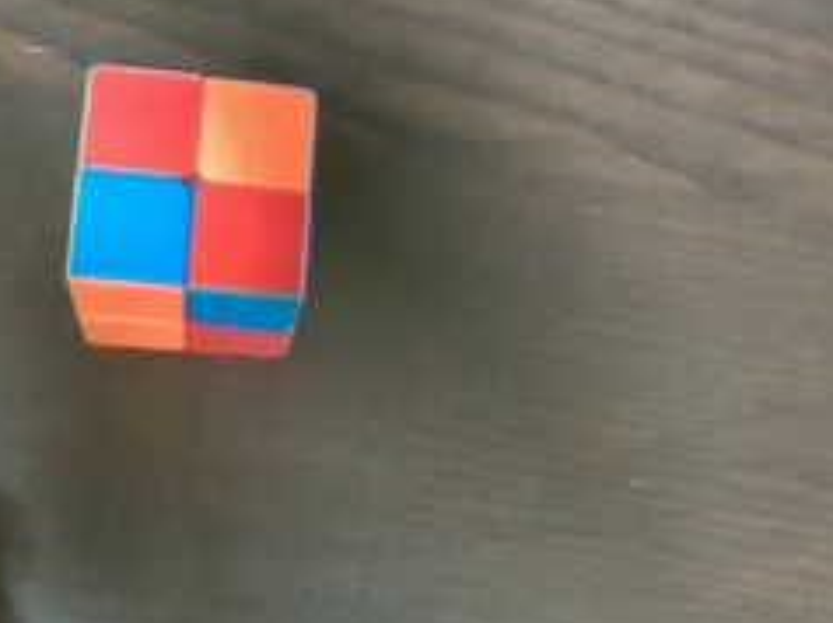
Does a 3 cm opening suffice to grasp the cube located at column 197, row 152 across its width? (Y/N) N
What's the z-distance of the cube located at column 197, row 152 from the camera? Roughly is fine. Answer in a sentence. Its depth is about 24 cm.
